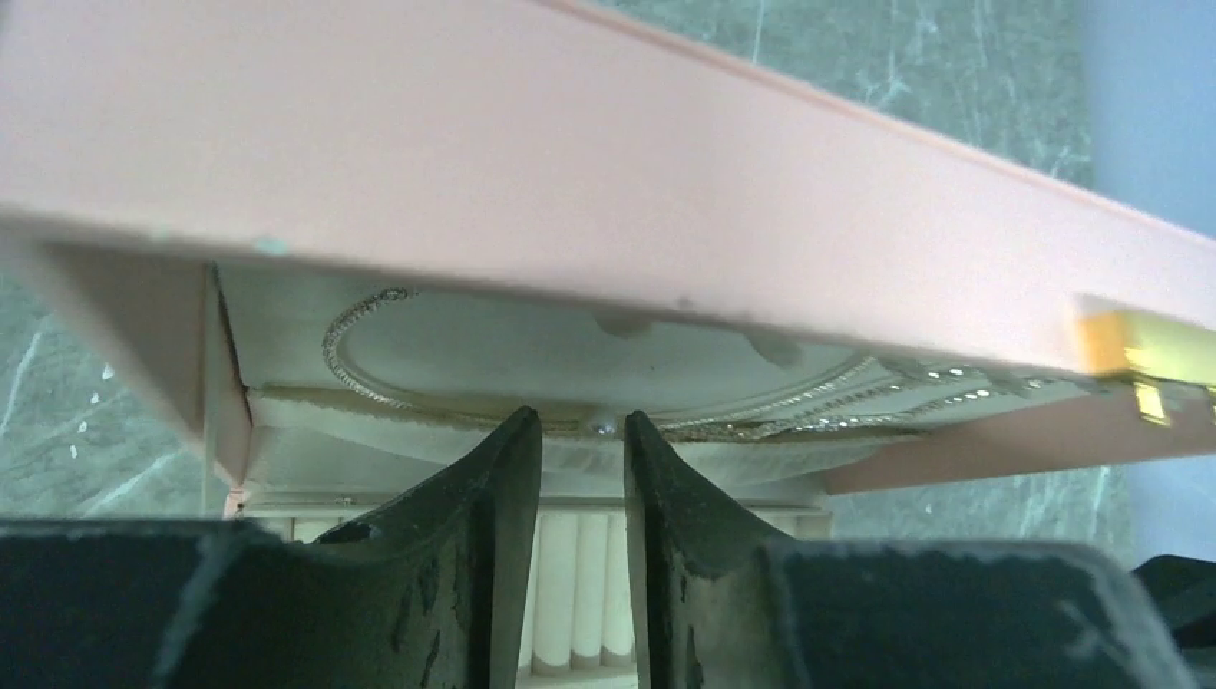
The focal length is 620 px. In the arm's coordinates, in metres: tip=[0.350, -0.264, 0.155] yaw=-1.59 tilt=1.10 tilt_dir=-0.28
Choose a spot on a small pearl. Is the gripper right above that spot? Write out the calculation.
Small pearl: at (608, 425)
Spot straight below the gripper: (581, 421)
Offset right in the image ~ 0.020 m
Offset up in the image ~ 0.000 m
Image right, in the arm's axes = (cos(yaw), sin(yaw)) = (cos(-1.59), sin(-1.59)) = (-0.019, -1.000)
Image up, in the arm's axes = (-sin(yaw), cos(yaw)) = (1.000, -0.019)
Move = offset right * image right + offset up * image up = 0.020 * (-0.019, -1.000) + 0.000 * (1.000, -0.019) = (0.000, -0.020) m
New position = tip + move = (0.350, -0.264) + (0.000, -0.020) = (0.350, -0.284) m
Distance to move = sqrt(0.000**2 + (-0.020)**2) = 0.02000 m
Lined up (within 0.02 m)? 0.02000 >= 0.02, so no
